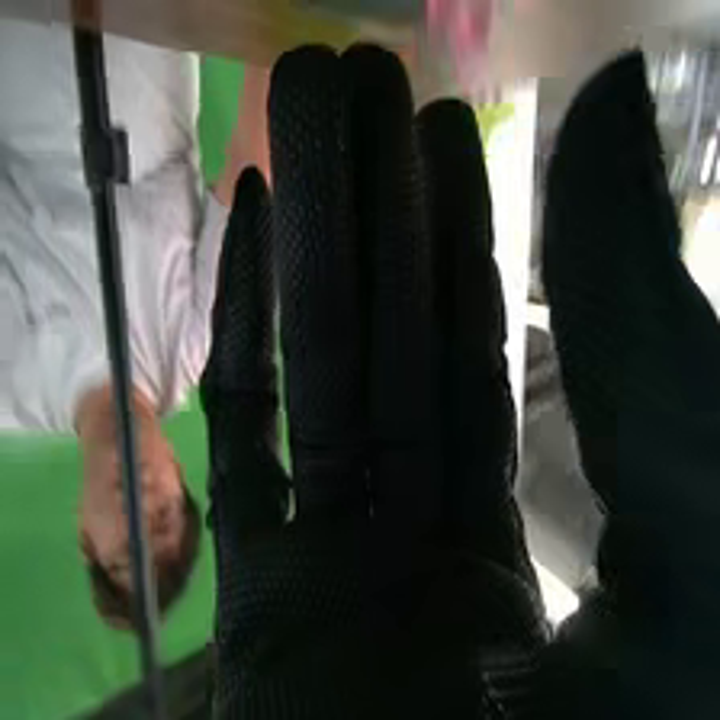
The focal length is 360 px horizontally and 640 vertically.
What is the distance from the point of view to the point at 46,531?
4.020 feet

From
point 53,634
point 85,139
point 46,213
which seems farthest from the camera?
point 53,634

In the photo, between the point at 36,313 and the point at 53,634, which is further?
the point at 53,634

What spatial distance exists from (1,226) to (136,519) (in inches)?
14.72

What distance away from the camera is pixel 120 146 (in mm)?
347

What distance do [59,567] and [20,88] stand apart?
1147 mm

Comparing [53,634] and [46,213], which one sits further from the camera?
[53,634]

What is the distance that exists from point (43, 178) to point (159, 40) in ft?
1.16

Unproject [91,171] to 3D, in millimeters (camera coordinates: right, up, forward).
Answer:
(-256, 98, 339)

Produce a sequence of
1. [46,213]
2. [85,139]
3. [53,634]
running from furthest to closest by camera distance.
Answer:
[53,634]
[46,213]
[85,139]

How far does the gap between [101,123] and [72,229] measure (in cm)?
30.3

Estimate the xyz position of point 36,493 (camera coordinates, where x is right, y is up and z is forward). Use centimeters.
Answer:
(-107.8, -25.2, 118.8)

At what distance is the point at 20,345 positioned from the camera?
56.8 cm

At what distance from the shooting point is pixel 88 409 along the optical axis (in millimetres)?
609

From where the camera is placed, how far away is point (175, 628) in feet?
5.27

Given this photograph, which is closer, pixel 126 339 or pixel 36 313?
pixel 126 339

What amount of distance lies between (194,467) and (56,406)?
36.16 inches

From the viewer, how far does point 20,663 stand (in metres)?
1.24

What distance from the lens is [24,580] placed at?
1.21 meters

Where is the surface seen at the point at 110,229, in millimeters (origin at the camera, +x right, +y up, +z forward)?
(-249, 71, 355)

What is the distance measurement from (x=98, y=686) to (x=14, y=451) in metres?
0.63

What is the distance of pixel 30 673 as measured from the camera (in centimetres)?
125.9

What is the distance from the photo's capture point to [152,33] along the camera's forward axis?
320 mm
